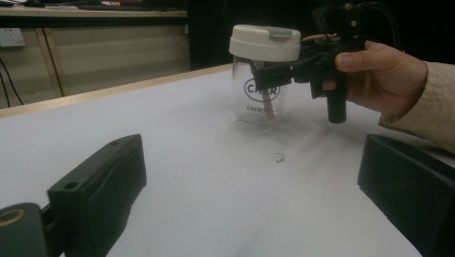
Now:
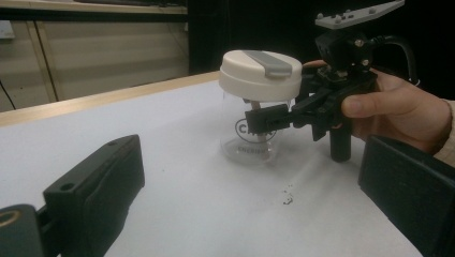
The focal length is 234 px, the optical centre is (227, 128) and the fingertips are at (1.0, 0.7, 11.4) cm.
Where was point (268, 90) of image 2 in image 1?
[272, 50]
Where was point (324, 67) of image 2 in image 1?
[320, 38]
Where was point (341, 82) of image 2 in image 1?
[335, 45]
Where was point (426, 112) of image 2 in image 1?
[407, 67]
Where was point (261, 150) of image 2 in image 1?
[266, 108]
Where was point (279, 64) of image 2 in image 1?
[281, 29]
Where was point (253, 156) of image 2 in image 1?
[260, 115]
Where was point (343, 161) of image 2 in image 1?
[340, 122]
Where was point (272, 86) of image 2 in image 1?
[275, 47]
